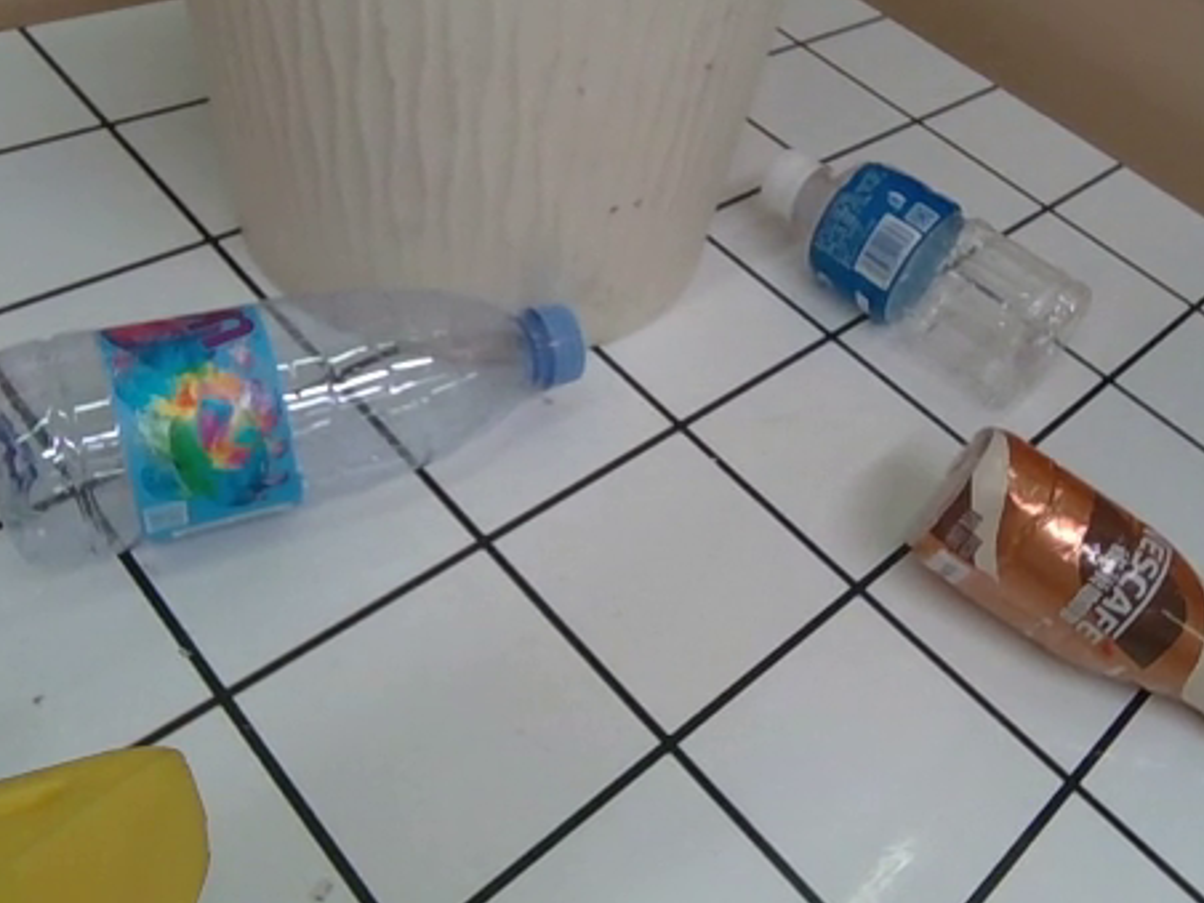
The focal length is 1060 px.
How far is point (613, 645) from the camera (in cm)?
36.5
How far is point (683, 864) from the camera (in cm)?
31.9
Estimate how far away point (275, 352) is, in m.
0.33
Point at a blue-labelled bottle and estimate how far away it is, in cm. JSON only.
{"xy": [909, 257], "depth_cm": 46.7}
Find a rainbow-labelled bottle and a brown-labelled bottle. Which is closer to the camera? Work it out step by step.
Rainbow-labelled bottle: at (201, 416), depth ≈ 31.8 cm
Brown-labelled bottle: at (1096, 579), depth ≈ 36.0 cm
Compare the depths: 31.8 < 36.0
Closer: rainbow-labelled bottle
